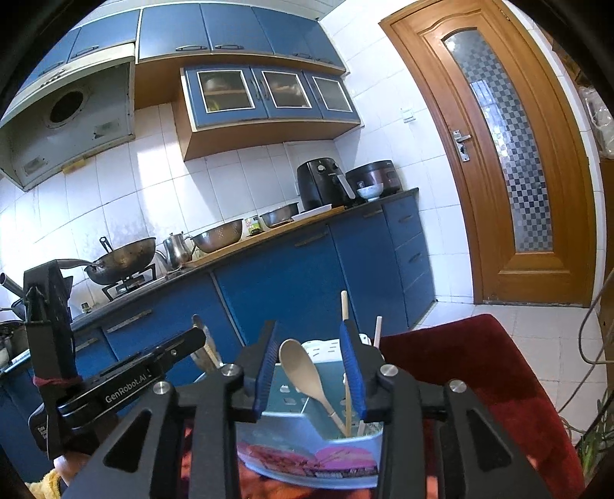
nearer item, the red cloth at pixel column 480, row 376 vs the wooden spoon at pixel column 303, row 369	The wooden spoon
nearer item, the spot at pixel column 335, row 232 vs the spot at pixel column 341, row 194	The spot at pixel column 335, row 232
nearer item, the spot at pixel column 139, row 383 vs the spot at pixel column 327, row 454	The spot at pixel column 139, row 383
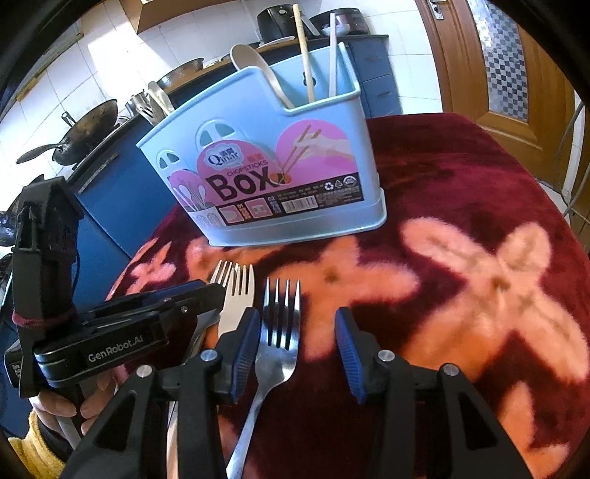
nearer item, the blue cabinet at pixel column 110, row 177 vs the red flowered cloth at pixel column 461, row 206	The red flowered cloth
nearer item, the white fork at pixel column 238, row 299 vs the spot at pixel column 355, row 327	The spot at pixel column 355, row 327
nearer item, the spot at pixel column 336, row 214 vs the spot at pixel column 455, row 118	The spot at pixel column 336, row 214
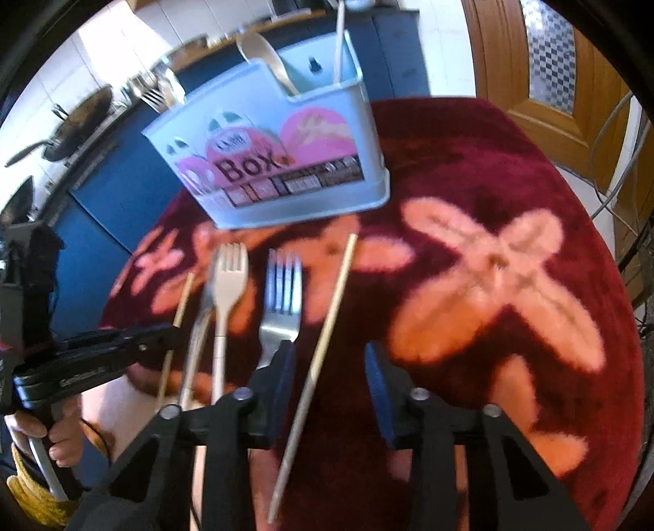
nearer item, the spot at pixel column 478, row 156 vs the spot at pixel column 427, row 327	The spot at pixel column 427, row 327
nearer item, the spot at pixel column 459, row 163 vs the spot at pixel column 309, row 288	The spot at pixel column 309, row 288
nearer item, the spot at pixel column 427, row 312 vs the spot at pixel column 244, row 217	The spot at pixel column 427, row 312
